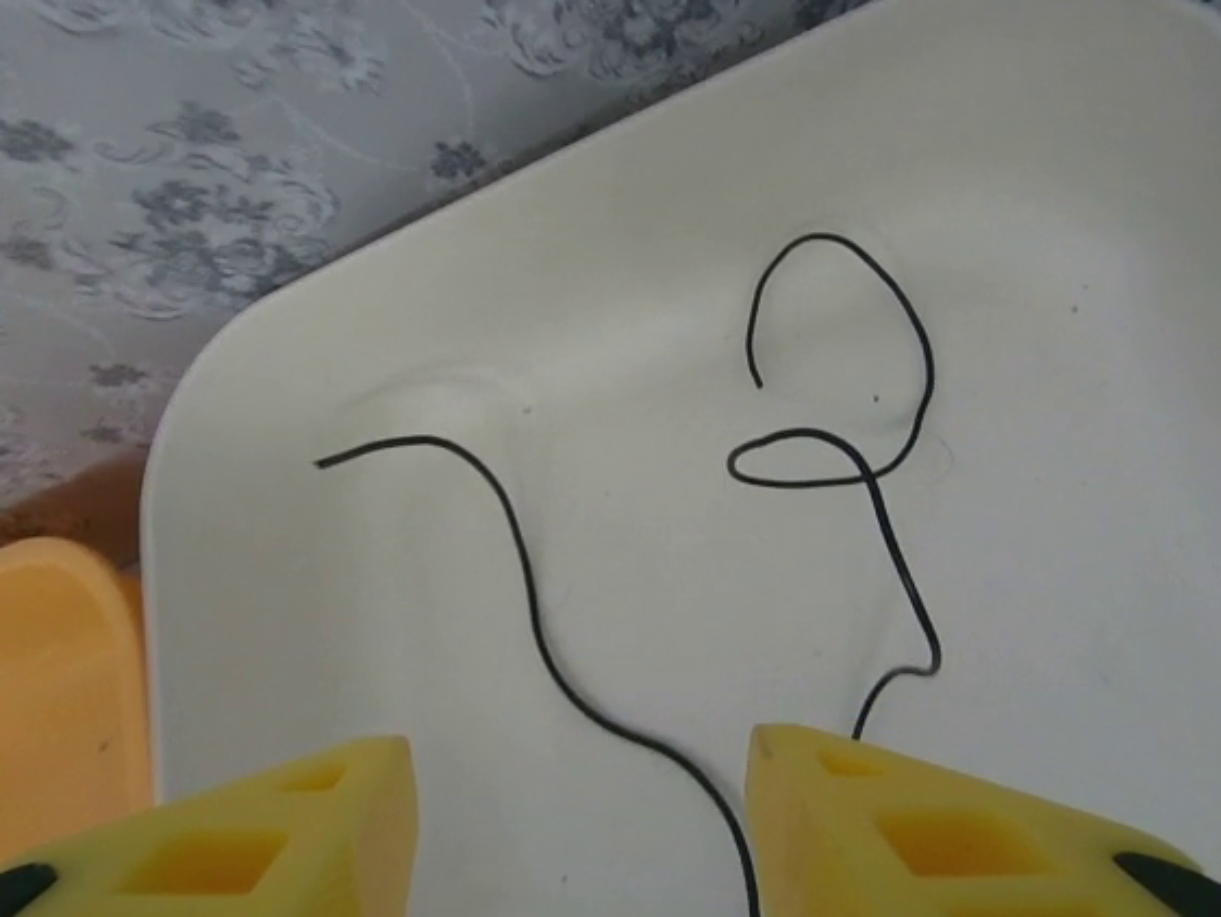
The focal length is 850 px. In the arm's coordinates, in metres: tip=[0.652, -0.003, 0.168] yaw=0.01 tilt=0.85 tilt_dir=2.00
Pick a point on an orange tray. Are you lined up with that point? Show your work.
Orange tray: at (9, 692)
Where the gripper would land if it went straight down: (806, 740)
Error right in the picture ~ -0.293 m
Error up in the picture ~ 0.020 m
Picture right, in the arm's axes = (cos(yaw), sin(yaw)) = (cos(0.01), sin(0.01)) = (1.000, 0.010)
Picture up, in the arm's axes = (-sin(yaw), cos(yaw)) = (-0.010, 1.000)
Move = error right * picture right + error up * picture up = -0.293 * (1.000, 0.010) + 0.020 * (-0.010, 1.000) = (-0.293, 0.017) m
New position = tip + move = (0.652, -0.003) + (-0.293, 0.017) = (0.359, 0.014) m
Distance to move = sqrt((-0.293)**2 + 0.017**2) = 0.293 m
Lined up (within 0.02 m)? 0.293 >= 0.02, so no
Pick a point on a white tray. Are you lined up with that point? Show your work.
White tray: at (1037, 137)
Where the gripper would land if it went straight down: (806, 740)
Error right in the picture ~ 0.070 m
Error up in the picture ~ 0.122 m
Picture right, in the arm's axes = (cos(yaw), sin(yaw)) = (cos(0.01), sin(0.01)) = (1.000, 0.010)
Picture up, in the arm's axes = (-sin(yaw), cos(yaw)) = (-0.010, 1.000)
Move = error right * picture right + error up * picture up = 0.070 * (1.000, 0.010) + 0.122 * (-0.010, 1.000) = (0.069, 0.123) m
New position = tip + move = (0.652, -0.003) + (0.069, 0.123) = (0.721, 0.120) m
Distance to move = sqrt(0.069**2 + 0.123**2) = 0.141 m
Lined up (within 0.02 m)? 0.141 >= 0.02, so no
